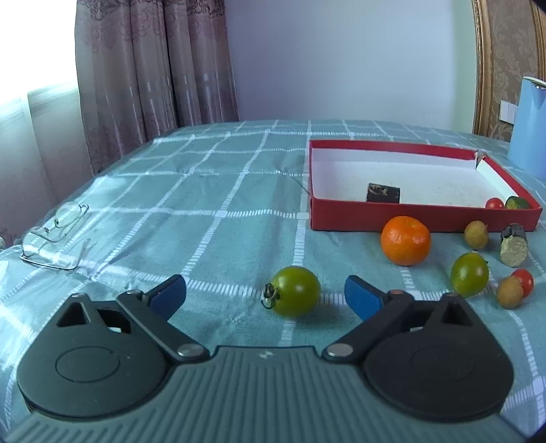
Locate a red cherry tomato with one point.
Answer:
(525,281)

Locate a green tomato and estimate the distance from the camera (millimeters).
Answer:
[296,295], 145 millimeters

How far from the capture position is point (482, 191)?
0.892 ft

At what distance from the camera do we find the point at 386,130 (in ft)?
1.77

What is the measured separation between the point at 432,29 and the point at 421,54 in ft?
0.47

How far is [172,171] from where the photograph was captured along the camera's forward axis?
15.48 inches

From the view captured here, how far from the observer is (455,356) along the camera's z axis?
0.05 metres

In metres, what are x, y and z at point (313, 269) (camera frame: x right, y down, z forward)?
(0.037, 0.041, 0.194)

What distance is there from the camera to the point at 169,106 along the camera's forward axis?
2.821 feet

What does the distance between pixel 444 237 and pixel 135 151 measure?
2.038 ft

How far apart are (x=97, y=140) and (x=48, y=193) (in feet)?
0.80

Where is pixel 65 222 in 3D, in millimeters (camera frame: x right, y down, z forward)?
(-289, 8, 284)

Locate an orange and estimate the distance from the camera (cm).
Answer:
(405, 240), 17.4 cm

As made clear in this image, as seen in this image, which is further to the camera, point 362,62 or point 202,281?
point 362,62

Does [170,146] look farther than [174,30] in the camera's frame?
No

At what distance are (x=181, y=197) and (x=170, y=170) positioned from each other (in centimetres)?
10.8

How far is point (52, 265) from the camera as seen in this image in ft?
0.68

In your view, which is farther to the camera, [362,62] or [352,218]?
[362,62]

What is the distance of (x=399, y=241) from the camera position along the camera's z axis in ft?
0.58

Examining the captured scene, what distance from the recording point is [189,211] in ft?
0.93

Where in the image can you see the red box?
(423, 217)
